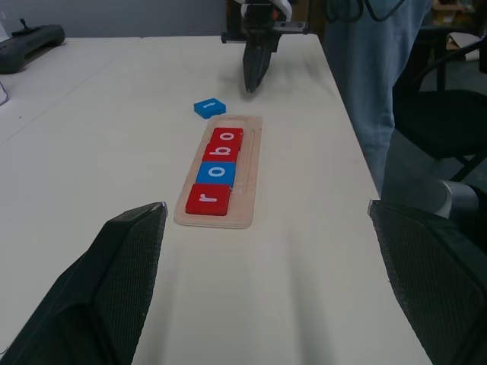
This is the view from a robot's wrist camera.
The red block at (208, 199) is how far from the camera in centimetres? -> It's 21.2 cm away.
From this photo, how wide is the small blue tile at (214, 172) in centimetres? -> 2.8 cm wide.
How wide does the hand have to open to take the red block at (208, 199) in centimetres? -> Probably around 2.9 cm.
